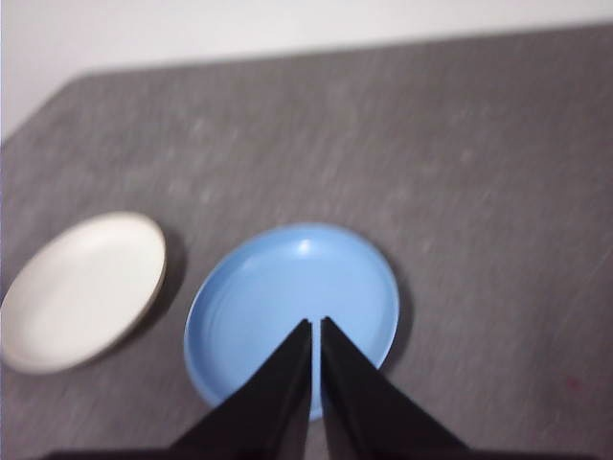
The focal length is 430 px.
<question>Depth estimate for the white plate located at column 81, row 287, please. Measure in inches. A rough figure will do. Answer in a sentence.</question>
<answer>The white plate located at column 81, row 287 appears at a camera distance of 20 in.</answer>
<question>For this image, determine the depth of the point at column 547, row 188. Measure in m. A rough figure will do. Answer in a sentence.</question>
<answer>Along the camera's viewing axis, the point at column 547, row 188 is 0.44 m out.</answer>
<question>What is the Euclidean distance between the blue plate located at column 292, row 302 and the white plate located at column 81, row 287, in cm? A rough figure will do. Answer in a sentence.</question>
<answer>Between the blue plate located at column 292, row 302 and the white plate located at column 81, row 287, the distance is 26 cm.</answer>
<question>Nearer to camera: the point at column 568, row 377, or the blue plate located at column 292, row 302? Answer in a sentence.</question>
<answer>Of the point at column 568, row 377 and the blue plate located at column 292, row 302, the shallower in depth is the point at column 568, row 377.</answer>
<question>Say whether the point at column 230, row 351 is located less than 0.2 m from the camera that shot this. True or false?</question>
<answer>false</answer>
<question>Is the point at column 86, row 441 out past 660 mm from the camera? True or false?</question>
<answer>false</answer>
